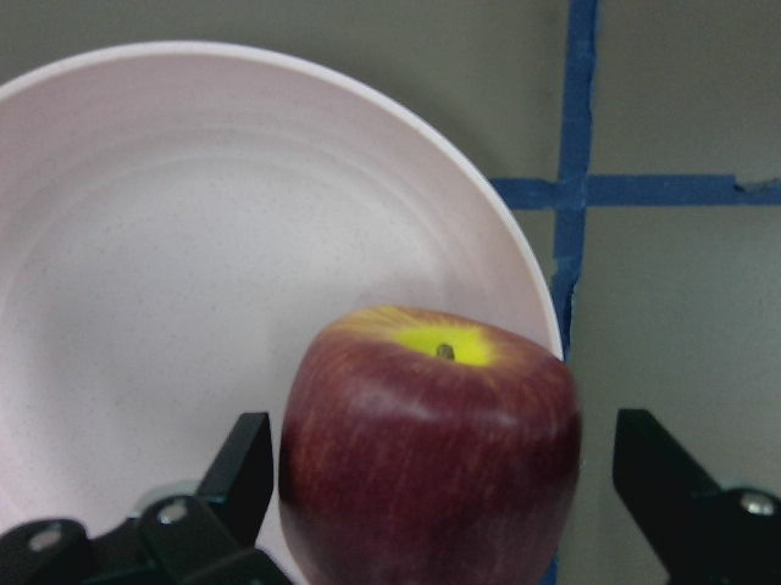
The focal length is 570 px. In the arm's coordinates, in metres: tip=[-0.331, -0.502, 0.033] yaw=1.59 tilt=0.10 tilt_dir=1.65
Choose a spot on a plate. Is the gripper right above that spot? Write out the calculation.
Plate: pixel (210, 198)
Spot straight below the gripper: (441, 428)
Offset right in the image ≈ -0.063 m
Offset up in the image ≈ 0.064 m
Image right, in the arm's axes = (cos(yaw), sin(yaw)) = (cos(1.59), sin(1.59)) = (-0.019, 1.000)
Image up, in the arm's axes = (-sin(yaw), cos(yaw)) = (-1.000, -0.019)
Move = offset right × image right + offset up × image up = -0.063 × (-0.019, 1.000) + 0.064 × (-1.000, -0.019) = (-0.063, -0.064) m
Target = tip + move = (-0.331, -0.502) + (-0.063, -0.064) = (-0.394, -0.566) m
Distance to move = √((-0.063)² + (-0.064)²) = 0.090 m
Lined up (within 0.02 m)? 0.090 ≥ 0.02, so no
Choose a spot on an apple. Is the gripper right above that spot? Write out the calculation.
Apple: pixel (430, 453)
Spot straight below the gripper: (441, 428)
Offset right in the image ≈ -0.009 m
Offset up in the image ≈ 0.015 m, after correcting for the viewing angle (in raw pixels, the point is below the landing spot)
Image right, in the arm's axes = (cos(yaw), sin(yaw)) = (cos(1.59), sin(1.59)) = (-0.019, 1.000)
Image up, in the arm's axes = (-sin(yaw), cos(yaw)) = (-1.000, -0.019)
Move = offset right × image right + offset up × image up = -0.009 × (-0.019, 1.000) + 0.015 × (-1.000, -0.019) = (-0.015, -0.009) m
Target = tip + move = (-0.331, -0.502) + (-0.015, -0.009) = (-0.346, -0.511) m
Distance to move = √((-0.015)² + (-0.009)²) = 0.017 m
Lined up (within 0.02 m)? 0.017 < 0.02, so yes
